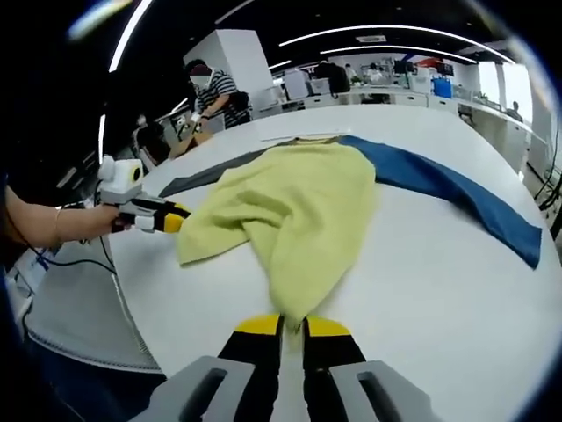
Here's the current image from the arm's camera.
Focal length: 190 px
Give me the range from the camera to the striped shirt near (219,92). -> About 116 centimeters.
Determine whether the point at (424,143) is positioned farther from the camera than the point at (389,290). Answer yes or no. -> Yes.
What is the distance between the camera and the point at (414,286)? -> About 12 centimeters.
Looking from the camera, how much further away is the point at (427,235) than the point at (284,380)? -> About 5 centimeters.
Guess how far the point at (314,280) is from the lens. -> About 13 centimeters.
The point at (139,184) is how far from the camera? -> About 23 centimeters.
